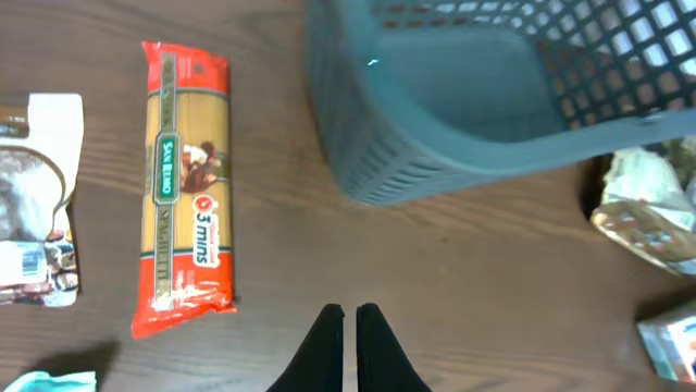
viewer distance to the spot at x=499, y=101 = 50.4 cm.
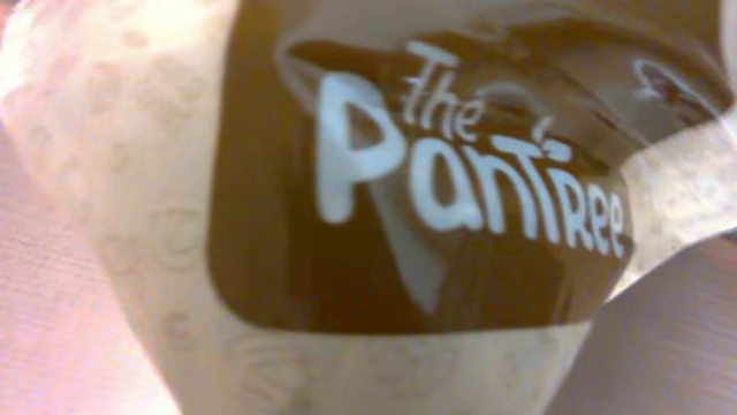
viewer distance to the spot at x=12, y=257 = 11.6 cm.
